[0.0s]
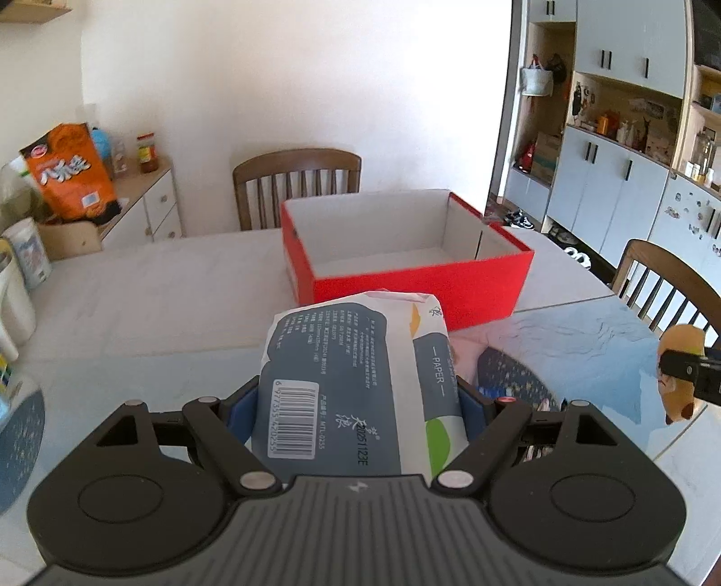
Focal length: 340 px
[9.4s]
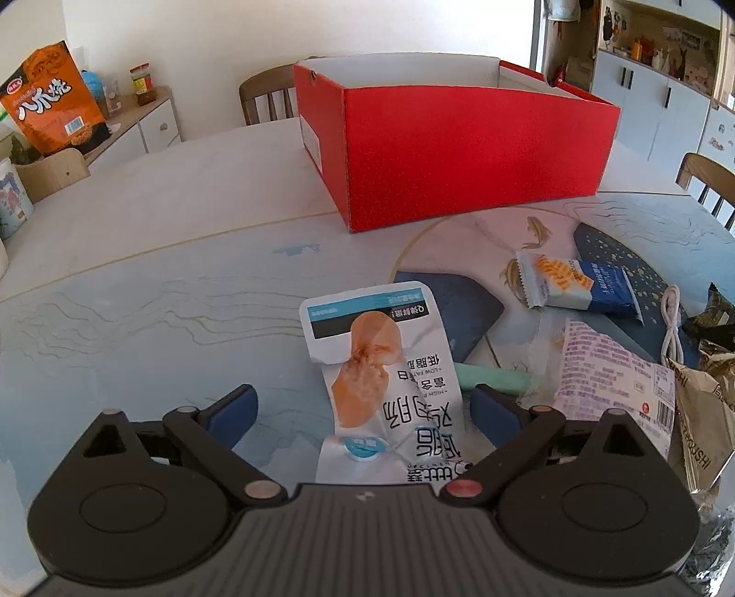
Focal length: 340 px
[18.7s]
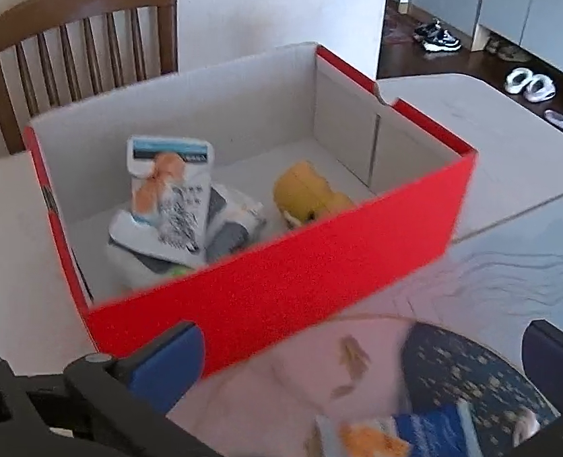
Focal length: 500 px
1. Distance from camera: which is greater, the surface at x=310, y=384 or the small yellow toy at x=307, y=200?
The small yellow toy at x=307, y=200, by depth.
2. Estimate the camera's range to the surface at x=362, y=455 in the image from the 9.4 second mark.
The surface at x=362, y=455 in the image from the 9.4 second mark sits about 12.7 centimeters away.
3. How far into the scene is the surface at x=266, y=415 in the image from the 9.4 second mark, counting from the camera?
15.8 centimeters.
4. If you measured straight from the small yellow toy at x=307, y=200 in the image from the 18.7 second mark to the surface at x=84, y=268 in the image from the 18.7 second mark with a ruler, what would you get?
Estimated: 19.3 centimeters.
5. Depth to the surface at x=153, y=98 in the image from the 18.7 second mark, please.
Maybe 41.0 centimeters.
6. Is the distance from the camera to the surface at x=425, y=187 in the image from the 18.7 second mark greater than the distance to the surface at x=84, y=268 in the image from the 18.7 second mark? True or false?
false
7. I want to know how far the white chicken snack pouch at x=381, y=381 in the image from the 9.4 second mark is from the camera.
15.0 centimeters.
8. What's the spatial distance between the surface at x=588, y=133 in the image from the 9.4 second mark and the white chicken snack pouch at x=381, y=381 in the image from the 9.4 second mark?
Somewhere around 28.8 centimeters.
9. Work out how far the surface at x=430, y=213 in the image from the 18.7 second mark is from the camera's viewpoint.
34.6 centimeters, roughly.
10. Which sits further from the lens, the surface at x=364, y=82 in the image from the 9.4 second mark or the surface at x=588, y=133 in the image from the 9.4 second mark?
Probably the surface at x=364, y=82 in the image from the 9.4 second mark.
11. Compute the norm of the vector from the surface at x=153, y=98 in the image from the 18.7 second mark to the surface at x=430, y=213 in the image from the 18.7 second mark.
Around 24.5 centimeters, point to point.
